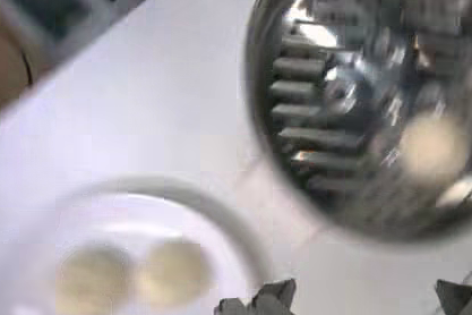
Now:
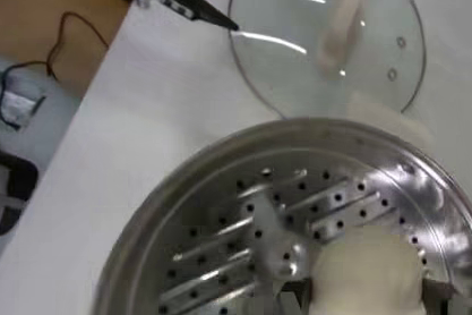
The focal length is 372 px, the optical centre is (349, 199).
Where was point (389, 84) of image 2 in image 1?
out of view
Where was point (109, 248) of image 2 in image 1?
[243, 15]
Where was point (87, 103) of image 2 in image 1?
out of view
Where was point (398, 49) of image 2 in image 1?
out of view
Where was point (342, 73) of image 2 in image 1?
out of view
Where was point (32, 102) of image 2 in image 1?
out of view
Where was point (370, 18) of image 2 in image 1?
out of view
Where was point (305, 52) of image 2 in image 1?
out of view
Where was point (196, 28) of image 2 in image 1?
out of view
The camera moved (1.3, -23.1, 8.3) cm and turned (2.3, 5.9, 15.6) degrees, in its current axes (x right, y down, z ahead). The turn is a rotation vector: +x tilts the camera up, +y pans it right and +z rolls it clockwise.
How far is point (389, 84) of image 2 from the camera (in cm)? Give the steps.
In image 1: out of view, so can't triangulate
Depth ≈ 53.2 cm
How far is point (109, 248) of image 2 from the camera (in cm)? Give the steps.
In image 1: (243, 15)
Lens distortion: small
Corrected for the turn = (243, 15) rotated by (-2.3, -5.9, -15.6) degrees = (157, 67)
Parallax in y = 67 − 248 = -181 px
Pixels from centre = 67 − 199 = -132 px
Depth = (focal length × move down − pixels from centre × move ahead) ÷ parallax = (372 × (-23.1) − (-132) × 8.3) ÷ (-181) = (-8593.2 − (-1095.6)) ÷ (-181) = -7497.6 ÷ (-181) = 41.4 cm
